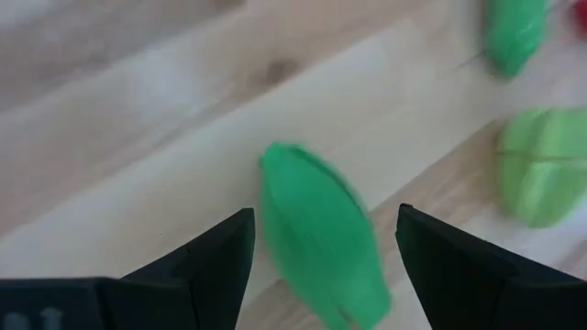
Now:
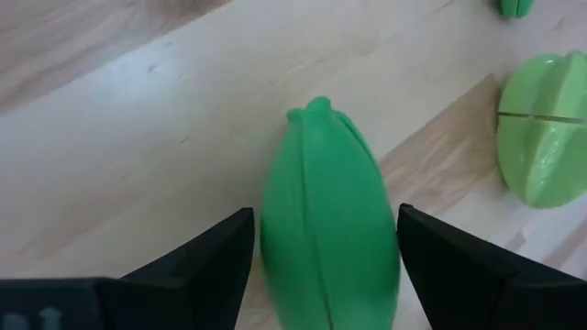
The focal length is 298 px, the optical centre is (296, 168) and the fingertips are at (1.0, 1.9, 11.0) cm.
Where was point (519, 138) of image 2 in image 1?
[515, 172]
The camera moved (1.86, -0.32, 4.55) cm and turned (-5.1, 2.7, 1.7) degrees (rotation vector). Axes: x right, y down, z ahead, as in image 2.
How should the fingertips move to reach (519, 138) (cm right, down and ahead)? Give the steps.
Match in image 1: (515, 172)
Lens distortion: small
Corrected for the turn = (515, 172) rotated by (5.1, -2.7, -1.7) degrees = (494, 140)
Disparity in x = 494 - 519 = -25 px
Pixels from centre = 494 - 296 = 198 px
Depth = (focal length * move right - pixels from centre * move ahead) / disparity = (298 * 1.86 - 198 * 4.55) / (-25) = (554.28 - 900.9) / (-25) = -346.62 / (-25) = 13.9 cm
Right of the camera = (x - centre x) * depth / focal length = (519 - 296) * 13.9 / 298 = 10.4 cm
Down from the camera = (y - centre y) * depth / focal length = (138 - 168) * 13.9 / 298 = -1.4 cm
Offset = (right, down, depth) - fingertips = (10.4, -1.4, 13.9) - (1.0, 1.9, 11.0) = (9.4, -3.3, 2.9) cm
Would the fingertips close on that exact spot? no
